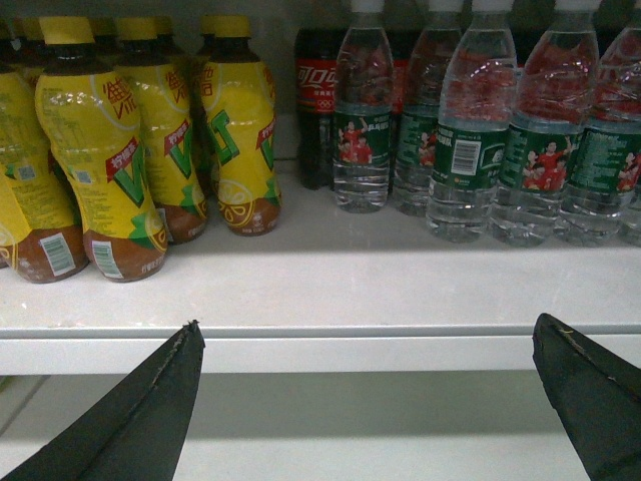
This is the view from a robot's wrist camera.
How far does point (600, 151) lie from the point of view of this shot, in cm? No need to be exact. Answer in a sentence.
The camera is separated from point (600, 151) by 36 cm.
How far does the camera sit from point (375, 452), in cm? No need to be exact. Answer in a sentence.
In this image, the depth of point (375, 452) is roughly 48 cm.
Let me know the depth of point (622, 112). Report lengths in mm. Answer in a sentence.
In this image, the depth of point (622, 112) is roughly 341 mm.
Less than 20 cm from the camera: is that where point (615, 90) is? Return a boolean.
false
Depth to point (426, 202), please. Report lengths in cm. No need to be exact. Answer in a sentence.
In this image, the depth of point (426, 202) is roughly 46 cm.
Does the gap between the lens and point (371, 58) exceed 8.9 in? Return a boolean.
true
